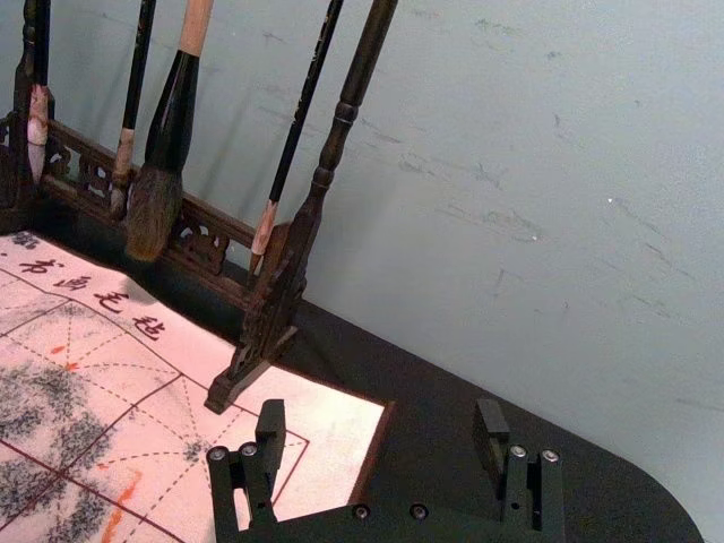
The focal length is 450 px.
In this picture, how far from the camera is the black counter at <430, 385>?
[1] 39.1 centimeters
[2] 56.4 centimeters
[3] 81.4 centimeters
1
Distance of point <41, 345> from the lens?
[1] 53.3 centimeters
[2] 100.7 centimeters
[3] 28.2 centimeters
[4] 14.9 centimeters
3
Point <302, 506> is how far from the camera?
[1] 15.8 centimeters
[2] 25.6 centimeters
2
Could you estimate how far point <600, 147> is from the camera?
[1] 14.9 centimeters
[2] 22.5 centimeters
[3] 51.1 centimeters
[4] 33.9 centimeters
4
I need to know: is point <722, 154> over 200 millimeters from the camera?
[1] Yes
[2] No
1
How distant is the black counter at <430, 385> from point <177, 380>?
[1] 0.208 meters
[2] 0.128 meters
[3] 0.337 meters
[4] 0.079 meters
1
